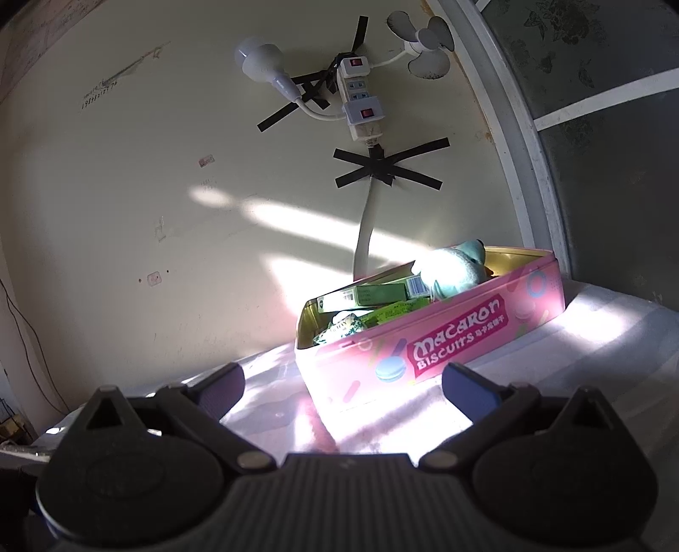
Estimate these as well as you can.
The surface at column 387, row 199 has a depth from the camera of 55.7 cm.
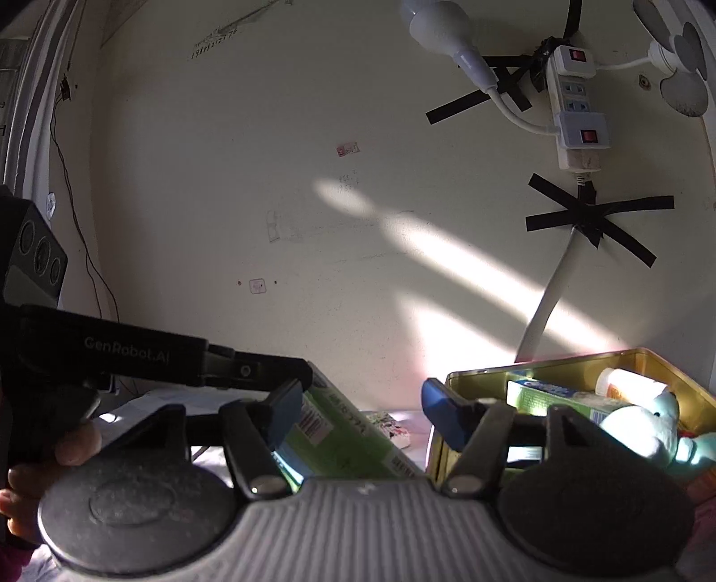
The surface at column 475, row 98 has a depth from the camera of 34.8 cm.
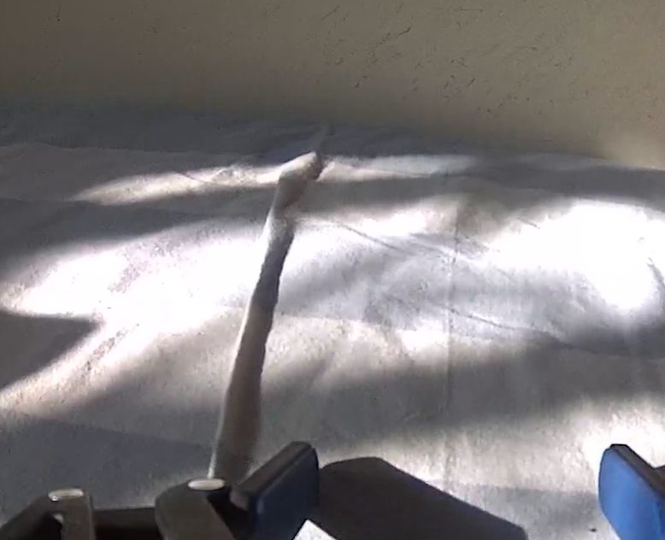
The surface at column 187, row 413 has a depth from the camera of 18.0 cm.
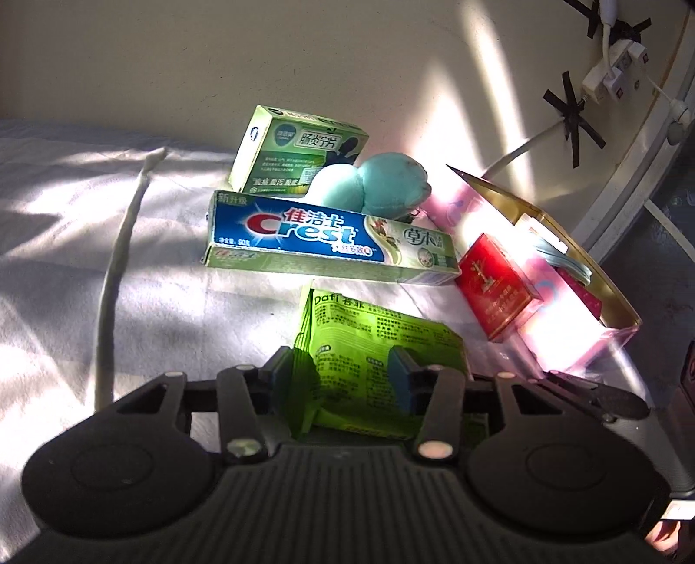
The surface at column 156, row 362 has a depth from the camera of 13.3 cm.
